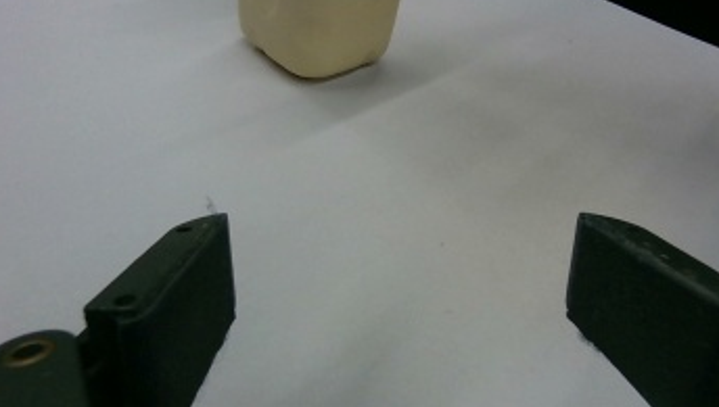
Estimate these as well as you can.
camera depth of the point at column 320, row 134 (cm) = 26.0
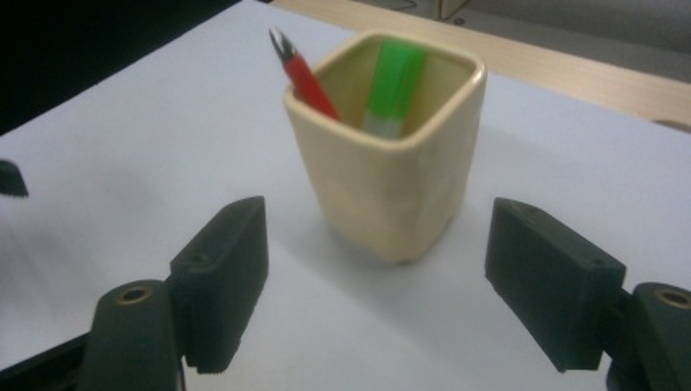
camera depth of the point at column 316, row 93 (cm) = 17.0
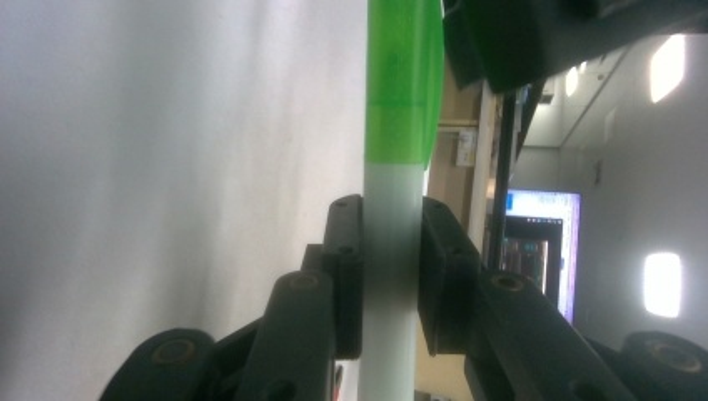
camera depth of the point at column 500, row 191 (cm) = 130.0
